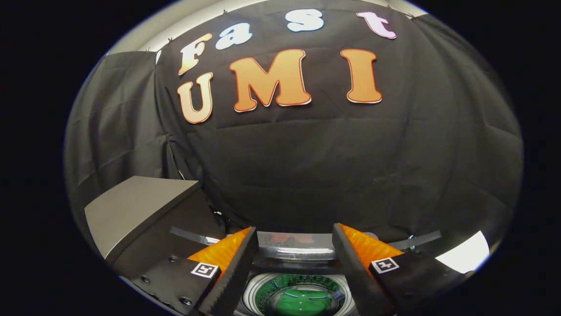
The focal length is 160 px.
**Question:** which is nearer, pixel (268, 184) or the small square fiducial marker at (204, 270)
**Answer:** small square fiducial marker at (204, 270)

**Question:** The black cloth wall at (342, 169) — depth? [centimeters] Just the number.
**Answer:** 74.2

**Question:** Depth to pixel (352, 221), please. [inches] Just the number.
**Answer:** 32.3

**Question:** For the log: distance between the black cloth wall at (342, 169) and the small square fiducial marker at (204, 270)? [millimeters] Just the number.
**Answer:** 766

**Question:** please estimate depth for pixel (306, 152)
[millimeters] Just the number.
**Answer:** 769

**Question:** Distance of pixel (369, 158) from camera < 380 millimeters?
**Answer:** no

